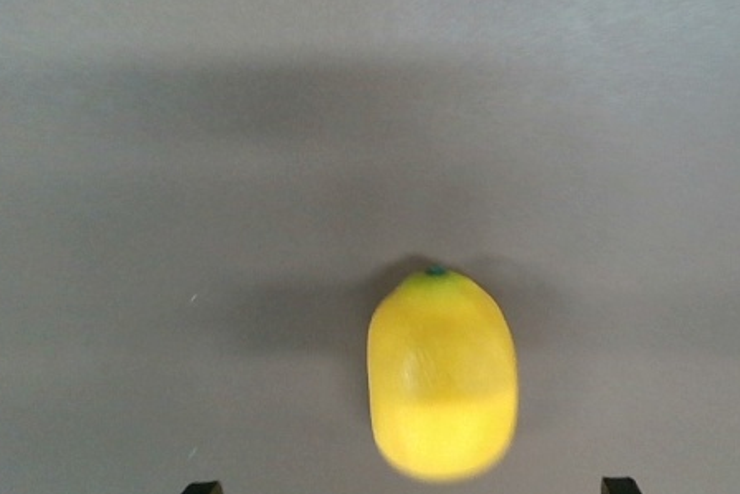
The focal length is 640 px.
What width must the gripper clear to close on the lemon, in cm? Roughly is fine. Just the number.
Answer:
6
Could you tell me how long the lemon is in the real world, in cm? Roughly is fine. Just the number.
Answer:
8
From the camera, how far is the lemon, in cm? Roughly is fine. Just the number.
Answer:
23
